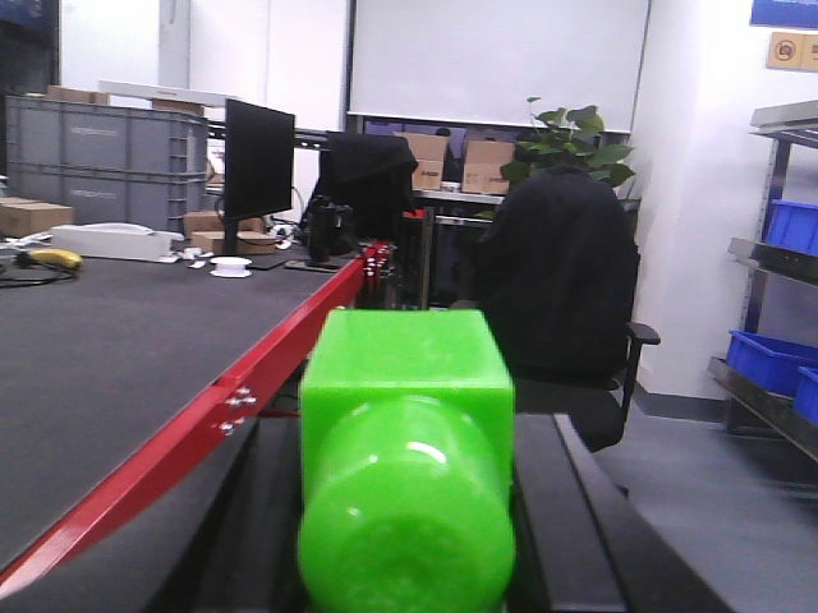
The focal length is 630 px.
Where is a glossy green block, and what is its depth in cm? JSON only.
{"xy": [407, 392], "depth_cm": 8.7}
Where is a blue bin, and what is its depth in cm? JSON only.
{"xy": [794, 226], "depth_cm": 220.4}
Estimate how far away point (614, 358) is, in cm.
213.0
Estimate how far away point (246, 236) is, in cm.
200.2
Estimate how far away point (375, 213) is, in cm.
256.0
